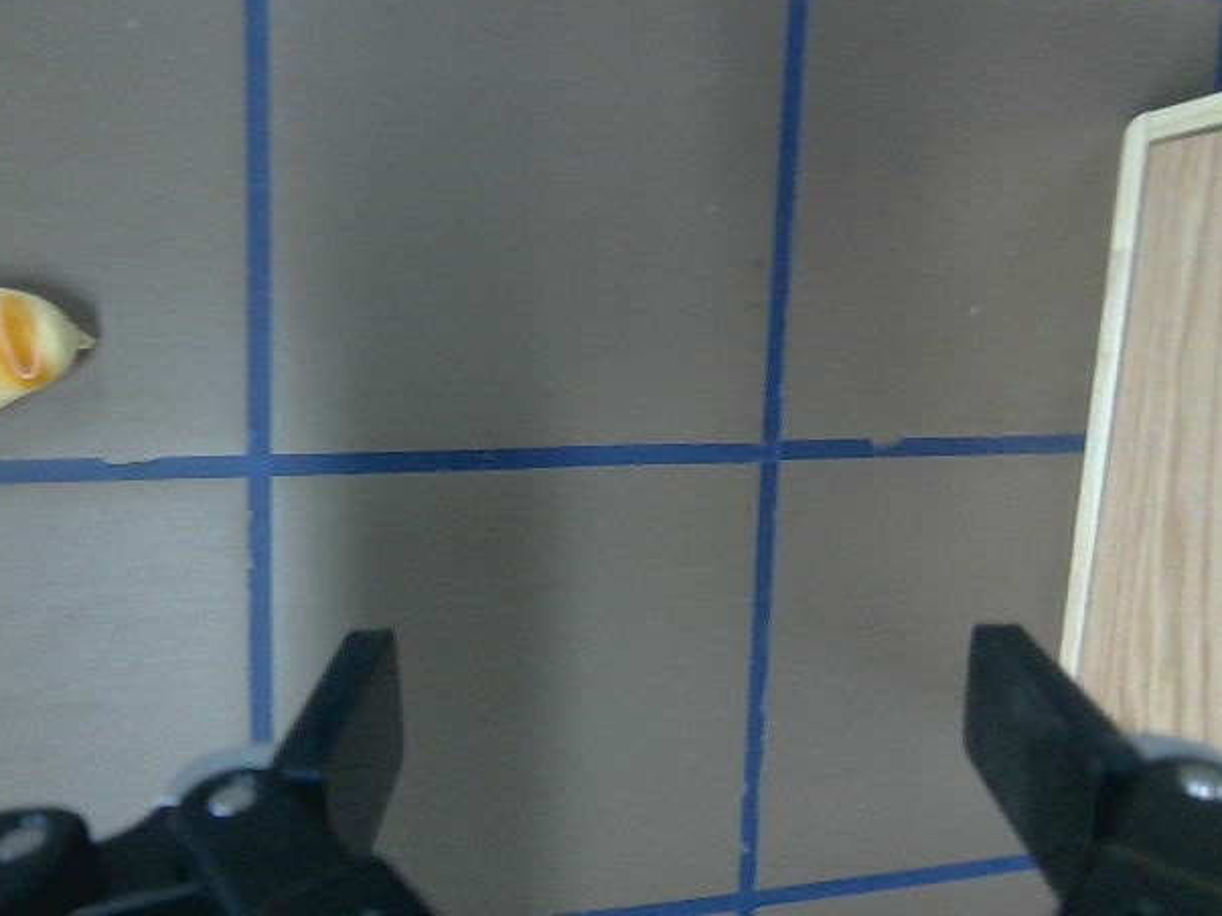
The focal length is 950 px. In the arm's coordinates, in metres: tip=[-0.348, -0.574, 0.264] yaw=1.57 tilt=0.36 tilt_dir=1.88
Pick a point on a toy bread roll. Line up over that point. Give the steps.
Toy bread roll: at (15, 343)
Where the gripper would land: (446, 463)
Error right in the picture ~ -0.158 m
Error up in the picture ~ 0.055 m
Picture right, in the arm's axes = (cos(yaw), sin(yaw)) = (cos(1.57), sin(1.57)) = (0.001, 1.000)
Picture up, in the arm's axes = (-sin(yaw), cos(yaw)) = (-1.000, 0.001)
Move = error right * picture right + error up * picture up = -0.158 * (0.001, 1.000) + 0.055 * (-1.000, 0.001) = (-0.055, -0.158) m
New position = tip + move = (-0.348, -0.574) + (-0.055, -0.158) = (-0.403, -0.732) m
Length of the move = sqrt((-0.055)**2 + (-0.158)**2) = 0.167 m
Already lined up (within 0.02 m)? 0.167 >= 0.02, so no
